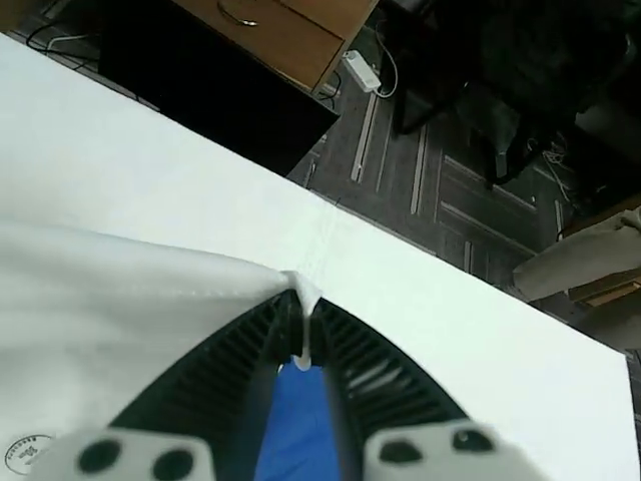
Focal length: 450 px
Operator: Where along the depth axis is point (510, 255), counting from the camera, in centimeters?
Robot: 177.1 cm
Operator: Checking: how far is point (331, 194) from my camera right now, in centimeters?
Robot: 149.3 cm
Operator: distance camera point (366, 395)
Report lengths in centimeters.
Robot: 9.1 cm
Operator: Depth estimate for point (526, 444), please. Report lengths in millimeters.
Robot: 413 mm
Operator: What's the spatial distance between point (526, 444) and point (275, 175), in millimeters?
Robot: 331 mm
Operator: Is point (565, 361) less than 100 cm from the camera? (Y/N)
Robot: Y
